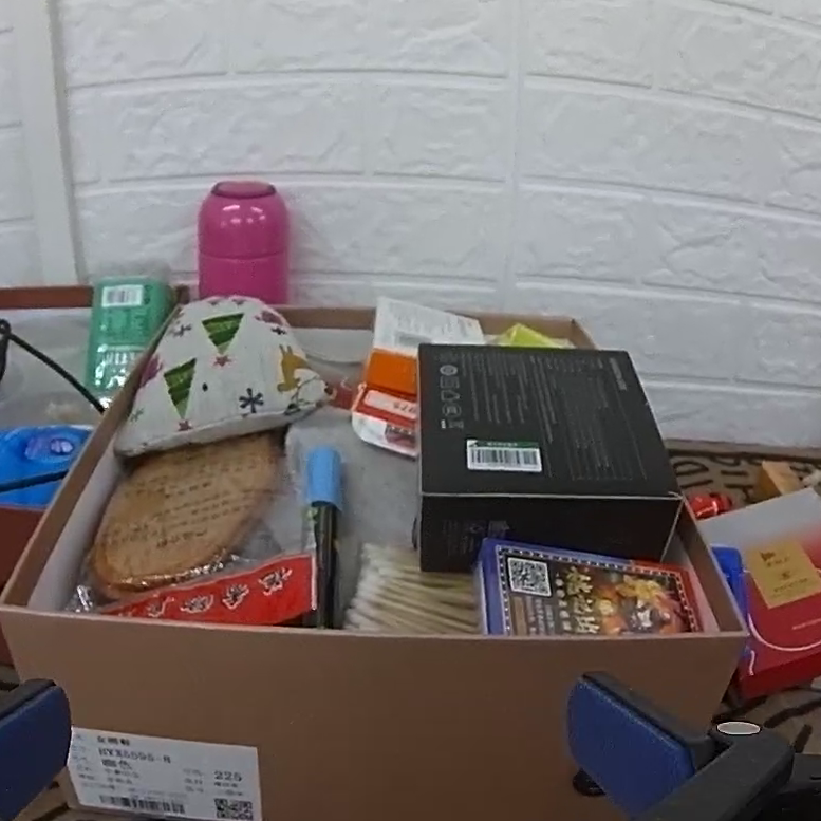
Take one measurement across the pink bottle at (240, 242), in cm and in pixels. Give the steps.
Actual size ≈ 6.2 cm
Edges: (197, 242), (290, 242)
Size in pixels = 290 - 197 = 93 px
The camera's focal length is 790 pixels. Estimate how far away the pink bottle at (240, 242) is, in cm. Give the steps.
Distance from the camera = focal length * actual size / size in pixels = 790 * 6.2 / 93 = 52.7 cm
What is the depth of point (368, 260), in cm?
56.4
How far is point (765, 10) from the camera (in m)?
0.427
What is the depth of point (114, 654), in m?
0.256
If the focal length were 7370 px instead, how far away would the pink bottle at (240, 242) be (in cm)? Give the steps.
Distance from the camera = focal length * actual size / size in pixels = 7370 * 6.2 / 93 = 491.3 cm
